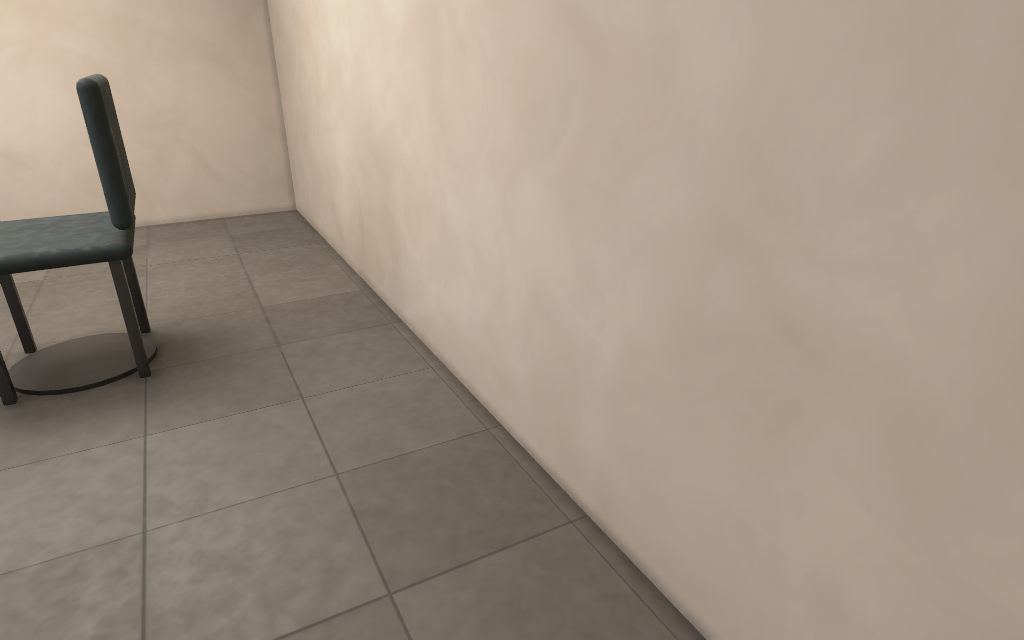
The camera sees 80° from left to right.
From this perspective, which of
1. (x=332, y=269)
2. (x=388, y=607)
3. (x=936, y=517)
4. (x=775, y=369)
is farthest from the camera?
(x=332, y=269)

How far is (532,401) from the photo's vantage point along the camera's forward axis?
5.393 feet

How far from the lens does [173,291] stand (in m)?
2.90

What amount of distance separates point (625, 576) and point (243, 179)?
12.678 ft

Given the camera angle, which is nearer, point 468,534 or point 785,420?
point 785,420

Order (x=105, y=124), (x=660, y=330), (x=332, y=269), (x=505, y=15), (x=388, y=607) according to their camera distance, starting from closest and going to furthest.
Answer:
(x=660, y=330), (x=388, y=607), (x=505, y=15), (x=105, y=124), (x=332, y=269)

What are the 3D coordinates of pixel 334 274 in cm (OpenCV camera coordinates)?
(-90.7, -23.2, 312.9)

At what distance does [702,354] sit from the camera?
1.04 meters

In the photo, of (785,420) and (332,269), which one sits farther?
(332,269)

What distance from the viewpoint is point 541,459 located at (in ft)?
5.46

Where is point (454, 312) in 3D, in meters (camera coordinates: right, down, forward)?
(-0.191, -0.025, 2.030)

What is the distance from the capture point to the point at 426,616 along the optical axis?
4.018 ft

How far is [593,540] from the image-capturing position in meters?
1.42

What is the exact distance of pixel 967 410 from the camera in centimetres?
68.4

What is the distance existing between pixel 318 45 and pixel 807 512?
2945 millimetres

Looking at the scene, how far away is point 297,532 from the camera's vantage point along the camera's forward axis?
4.724ft

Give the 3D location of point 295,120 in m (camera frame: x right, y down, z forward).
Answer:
(-1.354, -1.248, 3.830)

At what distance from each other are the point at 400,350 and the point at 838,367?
1.74 m

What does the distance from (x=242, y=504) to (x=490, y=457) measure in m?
0.64

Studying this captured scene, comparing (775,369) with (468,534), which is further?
(468,534)

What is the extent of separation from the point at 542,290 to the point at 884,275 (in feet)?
2.73

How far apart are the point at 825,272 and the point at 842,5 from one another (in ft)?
1.05

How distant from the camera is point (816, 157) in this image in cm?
78.7
